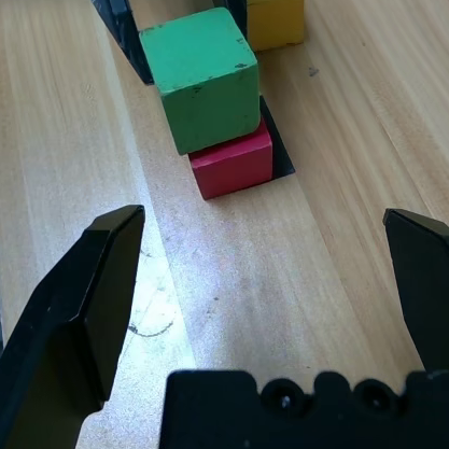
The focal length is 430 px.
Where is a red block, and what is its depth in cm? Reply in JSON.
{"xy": [238, 164], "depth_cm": 20.9}
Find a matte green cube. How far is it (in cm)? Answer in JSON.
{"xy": [202, 60], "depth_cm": 16.9}
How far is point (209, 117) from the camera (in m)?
0.179
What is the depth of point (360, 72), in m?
0.258
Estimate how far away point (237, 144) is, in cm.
20.3
